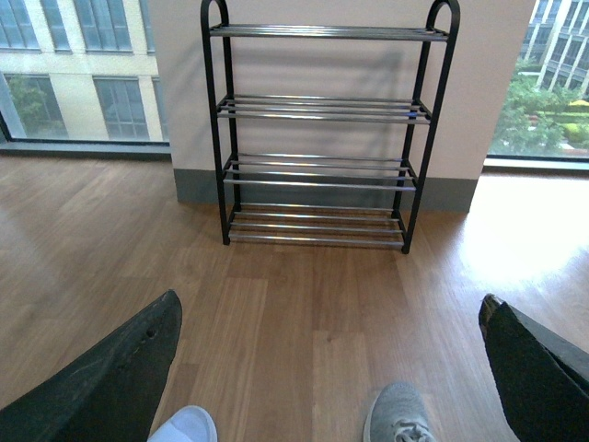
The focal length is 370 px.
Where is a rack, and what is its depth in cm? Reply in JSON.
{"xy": [379, 226], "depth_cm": 102.9}
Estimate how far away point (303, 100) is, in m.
0.934
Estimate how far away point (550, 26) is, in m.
1.186
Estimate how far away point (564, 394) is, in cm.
7.1
